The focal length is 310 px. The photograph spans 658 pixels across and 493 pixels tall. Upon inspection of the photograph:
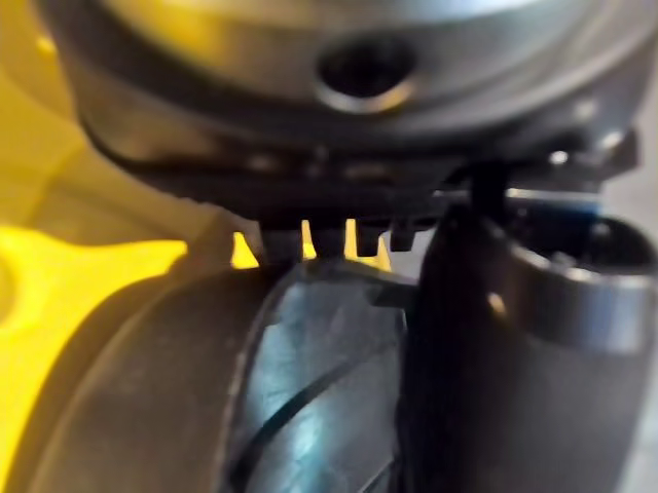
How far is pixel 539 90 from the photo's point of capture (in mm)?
46

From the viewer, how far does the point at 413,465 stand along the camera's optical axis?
0.222 feet

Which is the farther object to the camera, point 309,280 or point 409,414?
point 309,280

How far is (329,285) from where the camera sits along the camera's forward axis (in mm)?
106

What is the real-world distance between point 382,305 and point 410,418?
5.6 cm

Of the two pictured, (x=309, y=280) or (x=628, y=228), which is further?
(x=309, y=280)

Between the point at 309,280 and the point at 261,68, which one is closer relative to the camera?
the point at 261,68

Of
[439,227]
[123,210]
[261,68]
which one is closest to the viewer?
[261,68]

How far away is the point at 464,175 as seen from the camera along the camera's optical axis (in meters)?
0.06

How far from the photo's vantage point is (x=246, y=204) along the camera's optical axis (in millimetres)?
72

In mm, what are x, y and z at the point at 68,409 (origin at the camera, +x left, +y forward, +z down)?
(66, 73, 34)

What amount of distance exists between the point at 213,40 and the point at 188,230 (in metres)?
0.07

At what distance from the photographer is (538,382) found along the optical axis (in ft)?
0.16

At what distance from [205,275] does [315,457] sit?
74 millimetres

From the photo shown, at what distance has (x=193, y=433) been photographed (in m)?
0.06

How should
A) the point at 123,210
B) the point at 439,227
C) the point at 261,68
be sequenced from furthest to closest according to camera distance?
the point at 123,210
the point at 439,227
the point at 261,68

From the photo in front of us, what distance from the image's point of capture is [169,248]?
97mm

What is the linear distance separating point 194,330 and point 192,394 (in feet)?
0.06

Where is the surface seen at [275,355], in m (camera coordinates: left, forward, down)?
(0.022, 0.099, 0.029)

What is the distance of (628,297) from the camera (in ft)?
0.14

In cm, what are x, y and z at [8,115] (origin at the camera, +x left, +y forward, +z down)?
(7.5, 6.7, -3.4)

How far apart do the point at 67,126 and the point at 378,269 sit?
0.10 m

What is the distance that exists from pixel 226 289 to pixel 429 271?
0.173ft
